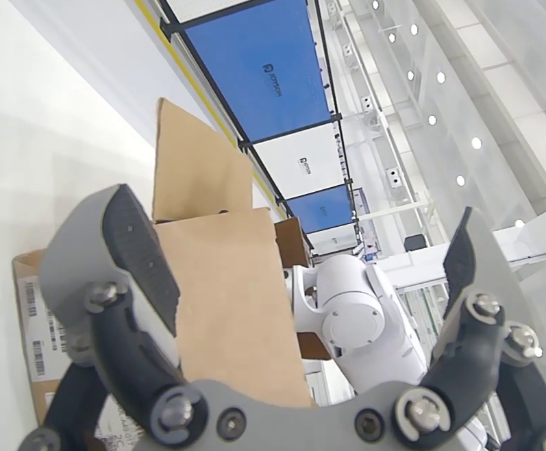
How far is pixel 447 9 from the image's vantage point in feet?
17.118

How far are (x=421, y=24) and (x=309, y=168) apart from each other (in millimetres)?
4746

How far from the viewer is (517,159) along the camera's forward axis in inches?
189.78

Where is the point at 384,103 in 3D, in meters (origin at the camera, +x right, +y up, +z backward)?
(2.529, 2.755, -7.040)

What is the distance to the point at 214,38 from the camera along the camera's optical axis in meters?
2.416

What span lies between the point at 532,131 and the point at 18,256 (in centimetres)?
599.2

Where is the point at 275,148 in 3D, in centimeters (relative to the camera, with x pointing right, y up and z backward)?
(3.4, 85.4, -357.3)

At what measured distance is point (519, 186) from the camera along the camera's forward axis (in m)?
4.739

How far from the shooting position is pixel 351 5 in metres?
7.200

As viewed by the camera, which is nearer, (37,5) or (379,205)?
(37,5)

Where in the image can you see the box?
(225,271)

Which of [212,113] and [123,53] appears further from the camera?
[212,113]

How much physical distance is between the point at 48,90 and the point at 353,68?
755.7 cm

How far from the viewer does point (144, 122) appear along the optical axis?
1.867 meters

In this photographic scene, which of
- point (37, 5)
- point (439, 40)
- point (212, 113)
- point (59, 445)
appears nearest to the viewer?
point (59, 445)

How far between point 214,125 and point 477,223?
3005mm

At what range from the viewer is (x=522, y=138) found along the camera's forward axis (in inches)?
177.00

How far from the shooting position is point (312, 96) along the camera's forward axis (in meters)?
2.955
